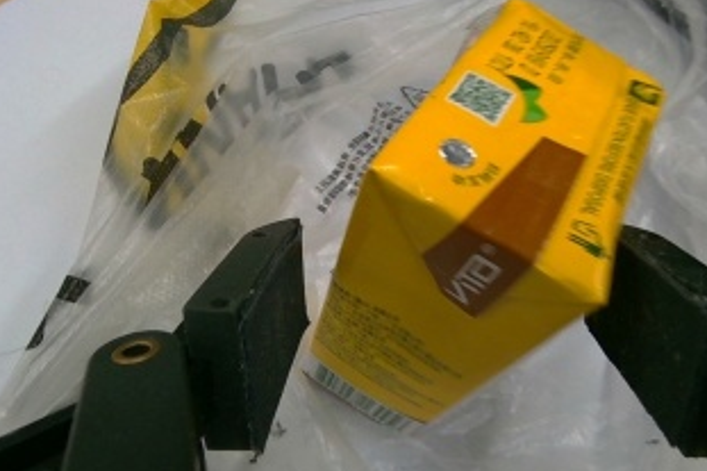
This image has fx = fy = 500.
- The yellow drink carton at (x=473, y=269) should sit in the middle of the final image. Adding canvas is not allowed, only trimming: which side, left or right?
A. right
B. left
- B
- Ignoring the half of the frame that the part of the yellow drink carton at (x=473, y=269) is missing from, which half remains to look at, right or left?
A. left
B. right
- B
